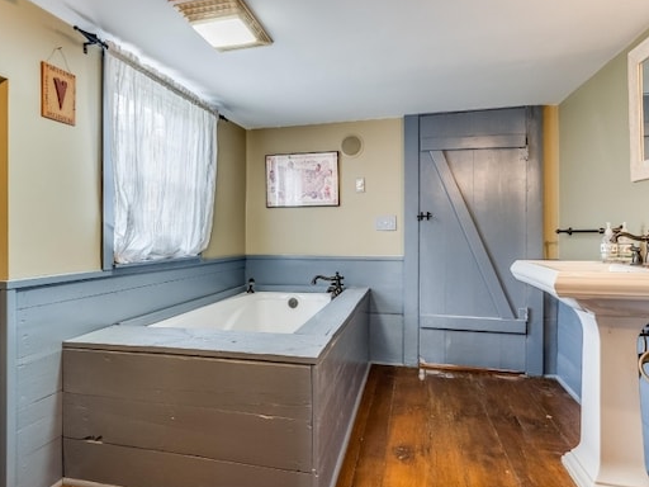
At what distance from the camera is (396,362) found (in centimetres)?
329

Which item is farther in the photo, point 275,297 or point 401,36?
point 275,297

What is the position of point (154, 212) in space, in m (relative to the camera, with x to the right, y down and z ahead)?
(-1.00, -0.18, 2.23)

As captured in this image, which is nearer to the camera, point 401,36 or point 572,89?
point 401,36

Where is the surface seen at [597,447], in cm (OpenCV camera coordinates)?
(113, 85, 170)

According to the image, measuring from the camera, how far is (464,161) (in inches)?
124

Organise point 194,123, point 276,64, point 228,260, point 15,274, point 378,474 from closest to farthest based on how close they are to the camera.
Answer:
point 15,274
point 378,474
point 276,64
point 194,123
point 228,260

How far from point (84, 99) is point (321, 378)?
1.68m

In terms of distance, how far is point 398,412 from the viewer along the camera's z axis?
8.01 ft

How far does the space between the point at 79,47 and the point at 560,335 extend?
3.52 meters

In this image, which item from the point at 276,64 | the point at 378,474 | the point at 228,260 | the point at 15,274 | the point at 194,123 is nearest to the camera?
the point at 15,274

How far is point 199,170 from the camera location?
2667 mm

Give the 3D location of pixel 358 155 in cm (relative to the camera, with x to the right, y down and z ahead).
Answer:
(28, -75, 333)

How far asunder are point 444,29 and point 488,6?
8.7 inches

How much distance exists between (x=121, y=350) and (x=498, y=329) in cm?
268

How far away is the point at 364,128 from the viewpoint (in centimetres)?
331

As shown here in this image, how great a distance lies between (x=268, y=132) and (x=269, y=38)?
164 cm

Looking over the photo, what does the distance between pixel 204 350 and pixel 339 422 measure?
749mm

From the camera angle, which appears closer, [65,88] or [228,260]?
[65,88]

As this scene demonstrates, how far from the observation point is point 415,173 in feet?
10.6

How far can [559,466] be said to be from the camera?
75.3 inches

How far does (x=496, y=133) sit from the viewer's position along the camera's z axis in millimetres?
3098

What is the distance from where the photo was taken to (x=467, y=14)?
68.3 inches
